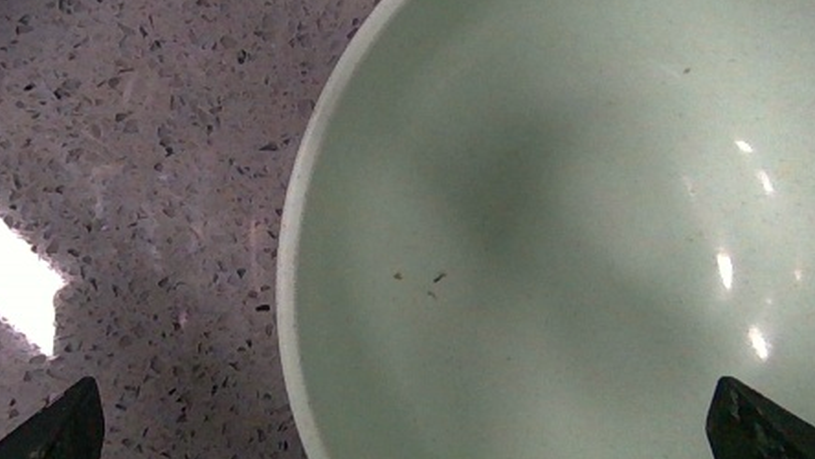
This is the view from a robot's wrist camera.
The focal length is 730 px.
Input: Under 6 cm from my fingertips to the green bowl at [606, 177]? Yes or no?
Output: No
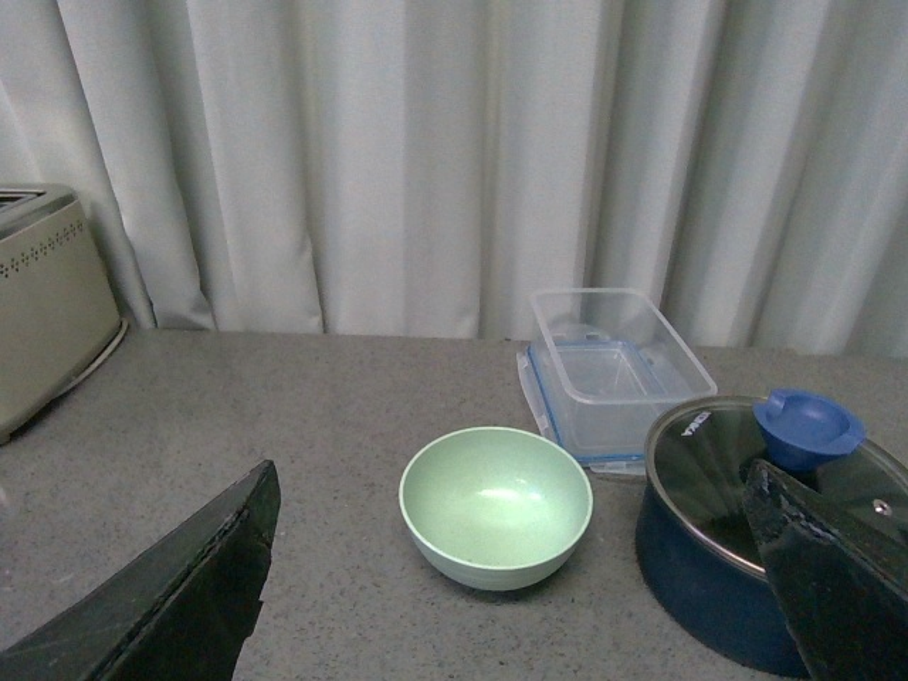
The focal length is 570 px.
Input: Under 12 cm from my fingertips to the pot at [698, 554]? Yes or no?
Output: No
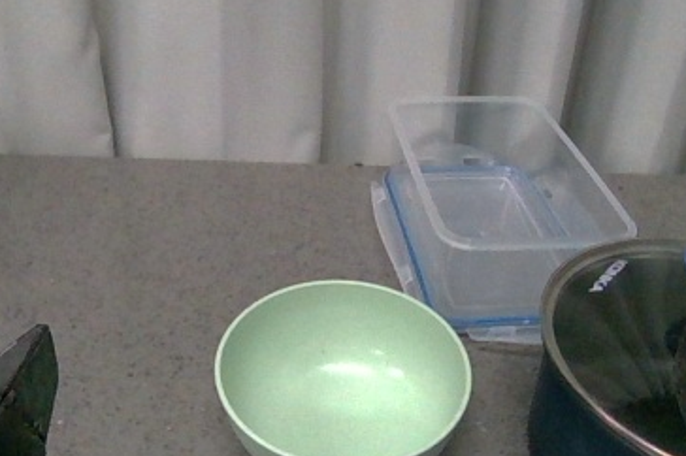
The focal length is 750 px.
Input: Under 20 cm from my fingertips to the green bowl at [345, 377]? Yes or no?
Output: No
